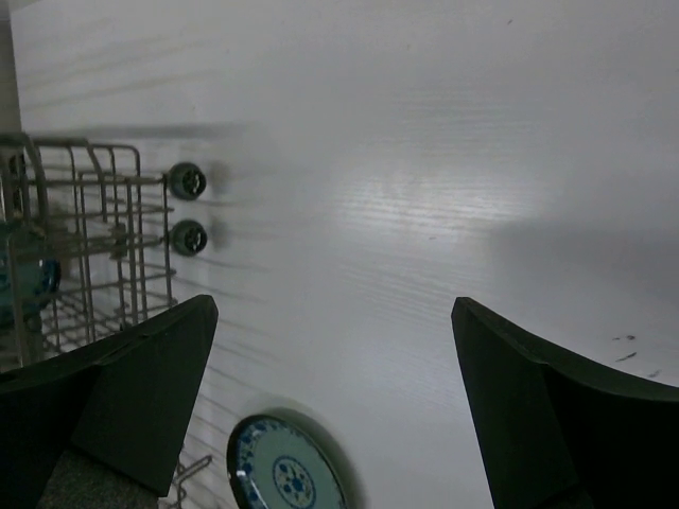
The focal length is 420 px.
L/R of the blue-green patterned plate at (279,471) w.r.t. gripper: Left.
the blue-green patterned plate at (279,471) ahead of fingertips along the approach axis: 1.3 centimeters.
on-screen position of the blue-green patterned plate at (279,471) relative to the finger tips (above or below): Below.
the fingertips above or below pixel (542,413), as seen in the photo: Above.
